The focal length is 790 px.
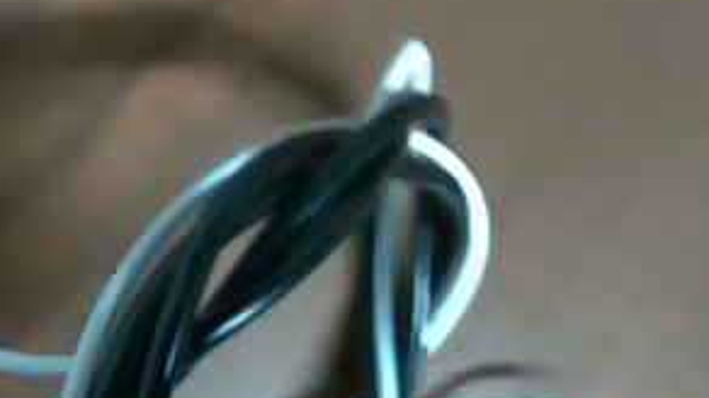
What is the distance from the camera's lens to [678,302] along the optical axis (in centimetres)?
20.4

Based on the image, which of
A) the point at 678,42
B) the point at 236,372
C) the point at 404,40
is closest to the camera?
the point at 236,372

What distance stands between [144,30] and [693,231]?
143 mm

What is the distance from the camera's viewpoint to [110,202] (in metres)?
0.166

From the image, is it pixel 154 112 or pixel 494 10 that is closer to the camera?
pixel 154 112

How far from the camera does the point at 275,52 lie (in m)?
0.181

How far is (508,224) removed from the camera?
0.193m

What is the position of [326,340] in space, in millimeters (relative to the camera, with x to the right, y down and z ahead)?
(-7, 32, 176)

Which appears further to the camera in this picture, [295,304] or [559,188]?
[559,188]

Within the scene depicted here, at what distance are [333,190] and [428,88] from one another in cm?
5.4

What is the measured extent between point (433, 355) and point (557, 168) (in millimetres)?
55

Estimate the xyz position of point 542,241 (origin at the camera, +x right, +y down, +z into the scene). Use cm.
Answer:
(4.5, 1.1, 19.5)

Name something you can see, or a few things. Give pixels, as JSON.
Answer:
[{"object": "black cable", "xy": [290, 253]}]

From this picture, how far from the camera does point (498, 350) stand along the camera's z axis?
0.188 metres

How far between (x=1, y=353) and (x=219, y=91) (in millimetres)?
73

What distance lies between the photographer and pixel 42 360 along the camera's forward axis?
0.513 feet

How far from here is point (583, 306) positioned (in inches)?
7.72

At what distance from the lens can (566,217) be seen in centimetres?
19.8
